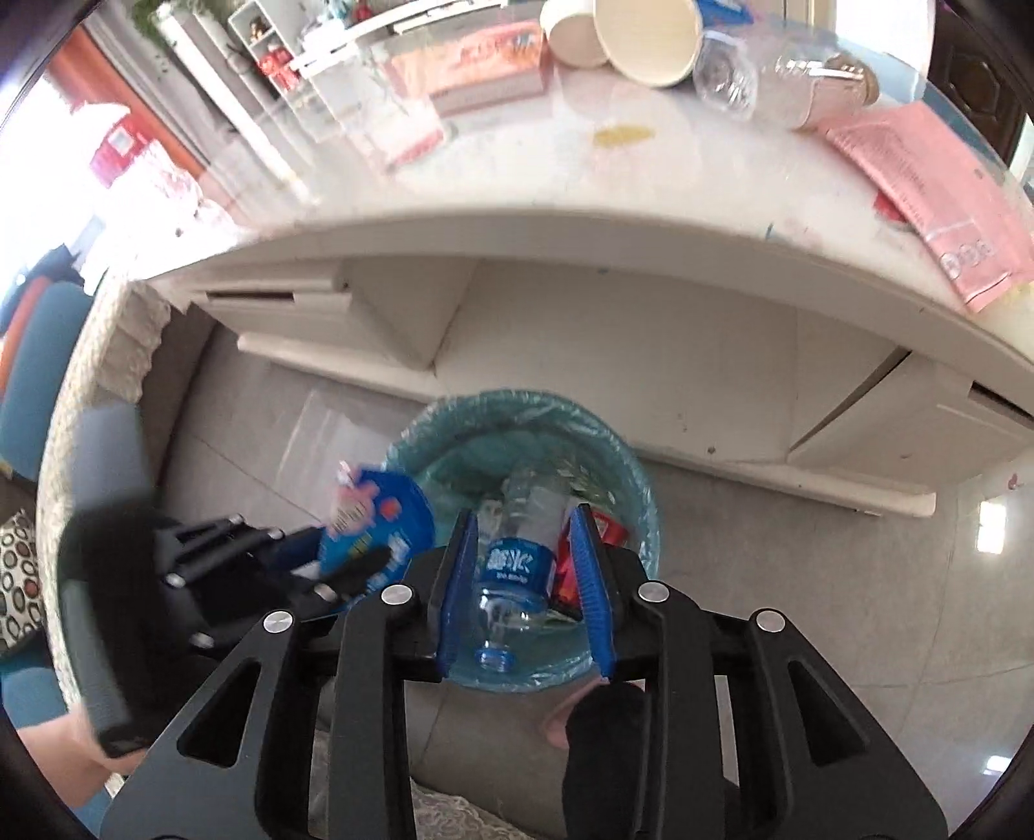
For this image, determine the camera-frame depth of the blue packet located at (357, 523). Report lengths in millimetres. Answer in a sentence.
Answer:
Looking through the camera, the blue packet located at (357, 523) is about 176 millimetres away.
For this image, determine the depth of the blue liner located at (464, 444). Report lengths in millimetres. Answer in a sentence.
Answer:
Looking through the camera, the blue liner located at (464, 444) is about 380 millimetres away.
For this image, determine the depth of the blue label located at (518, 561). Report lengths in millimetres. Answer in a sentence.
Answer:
Looking through the camera, the blue label located at (518, 561) is about 312 millimetres away.
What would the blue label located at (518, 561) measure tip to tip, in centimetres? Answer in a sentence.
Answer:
The estimated length of the blue label located at (518, 561) is 5.9 centimetres.
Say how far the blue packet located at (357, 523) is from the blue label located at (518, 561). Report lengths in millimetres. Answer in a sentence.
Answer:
The straight-line distance between the blue packet located at (357, 523) and the blue label located at (518, 561) is 170 millimetres.
